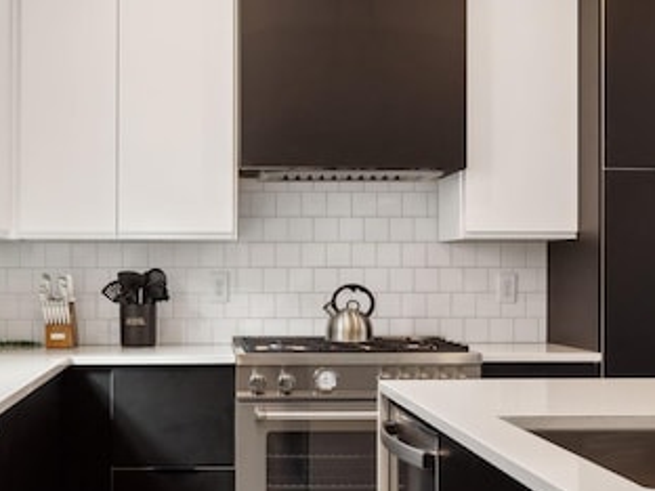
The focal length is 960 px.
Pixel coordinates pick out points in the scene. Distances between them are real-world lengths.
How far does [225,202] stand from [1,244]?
965mm

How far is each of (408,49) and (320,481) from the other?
1.63 meters

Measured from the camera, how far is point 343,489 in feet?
11.0

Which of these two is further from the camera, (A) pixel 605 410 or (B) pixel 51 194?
(B) pixel 51 194

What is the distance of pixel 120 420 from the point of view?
3.30 metres

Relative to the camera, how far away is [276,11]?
3.60m

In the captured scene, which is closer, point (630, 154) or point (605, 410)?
point (605, 410)

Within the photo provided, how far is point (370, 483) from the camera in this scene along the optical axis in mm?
3373

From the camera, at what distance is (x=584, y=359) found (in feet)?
11.5

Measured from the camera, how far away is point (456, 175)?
3.82 m

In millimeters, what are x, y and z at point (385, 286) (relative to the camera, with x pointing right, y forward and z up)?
(237, 4019, -173)

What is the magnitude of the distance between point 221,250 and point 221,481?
1.01m

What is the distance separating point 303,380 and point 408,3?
147 cm

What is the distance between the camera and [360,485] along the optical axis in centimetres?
337

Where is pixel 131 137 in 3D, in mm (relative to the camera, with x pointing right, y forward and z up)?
(-740, 3579, 407)

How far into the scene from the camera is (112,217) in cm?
356

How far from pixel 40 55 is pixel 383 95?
1.29 meters

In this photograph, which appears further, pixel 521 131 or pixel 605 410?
pixel 521 131

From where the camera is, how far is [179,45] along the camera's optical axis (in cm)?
362

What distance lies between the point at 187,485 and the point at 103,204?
1091mm

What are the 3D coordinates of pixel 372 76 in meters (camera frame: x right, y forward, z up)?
(0.16, 3.64, 0.63)
